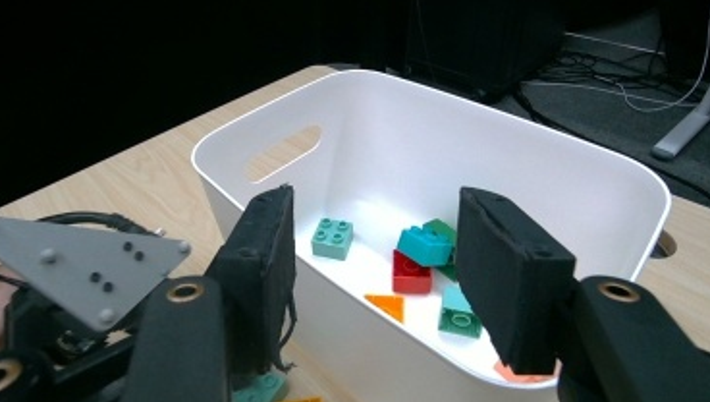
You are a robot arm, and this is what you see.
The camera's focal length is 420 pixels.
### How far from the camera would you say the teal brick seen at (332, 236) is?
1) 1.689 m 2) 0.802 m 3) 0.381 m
3

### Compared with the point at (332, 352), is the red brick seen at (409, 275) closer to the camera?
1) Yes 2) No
2

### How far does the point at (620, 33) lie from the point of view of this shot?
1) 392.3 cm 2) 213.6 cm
2

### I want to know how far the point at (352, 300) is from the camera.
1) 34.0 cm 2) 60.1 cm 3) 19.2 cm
3

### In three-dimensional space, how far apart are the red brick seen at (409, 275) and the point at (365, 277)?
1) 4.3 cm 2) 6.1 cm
1

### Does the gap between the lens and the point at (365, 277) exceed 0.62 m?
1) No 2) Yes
1

